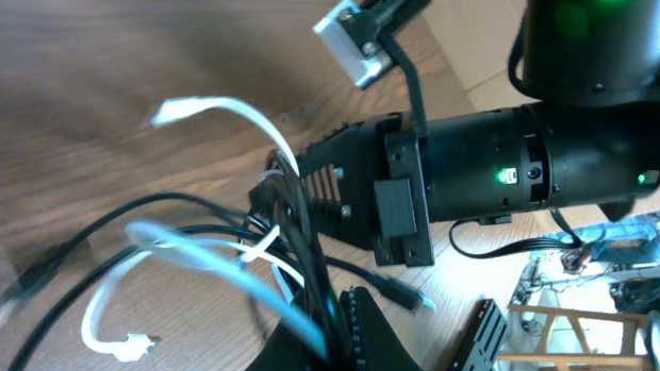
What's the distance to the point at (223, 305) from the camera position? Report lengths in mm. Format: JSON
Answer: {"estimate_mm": 343}
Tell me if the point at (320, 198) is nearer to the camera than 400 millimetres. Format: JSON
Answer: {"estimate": true}
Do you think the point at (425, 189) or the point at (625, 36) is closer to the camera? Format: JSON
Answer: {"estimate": "point at (625, 36)"}
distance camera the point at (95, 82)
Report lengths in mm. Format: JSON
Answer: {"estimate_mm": 334}
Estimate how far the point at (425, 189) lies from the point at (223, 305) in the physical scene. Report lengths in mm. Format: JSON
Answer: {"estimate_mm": 259}
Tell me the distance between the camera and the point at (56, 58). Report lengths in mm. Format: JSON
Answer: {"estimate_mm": 320}
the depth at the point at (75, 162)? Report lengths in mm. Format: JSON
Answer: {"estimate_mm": 304}
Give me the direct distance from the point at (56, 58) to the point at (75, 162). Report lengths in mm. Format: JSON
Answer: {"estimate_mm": 102}
